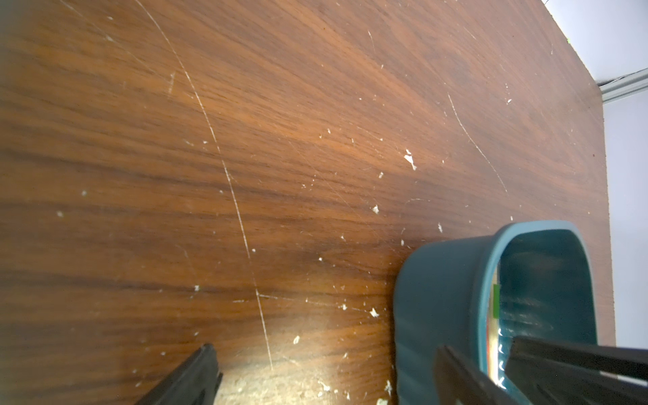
- Which is more close to camera, the surface at <334, 343> or the surface at <175, 210>?
Options: the surface at <334, 343> | the surface at <175, 210>
- the surface at <175, 210>
- which one closer to camera, the surface at <72, 41> or the surface at <411, 211>?
Options: the surface at <411, 211> | the surface at <72, 41>
- the surface at <72, 41>
- the depth at the surface at <457, 291>?
Options: 0.11 m | 0.52 m | 0.19 m | 0.31 m
- 0.11 m
- What's the z-distance of the surface at <314, 303> from the camera?
Options: 0.08 m | 0.13 m
- 0.13 m
- Along the viewing direction, how far away is the surface at <157, 156>?
Options: 0.10 m | 0.20 m
- 0.10 m
- How far is the surface at <157, 156> to the surface at <334, 343>?
Options: 0.07 m | 0.04 m | 0.02 m | 0.13 m
- 0.13 m
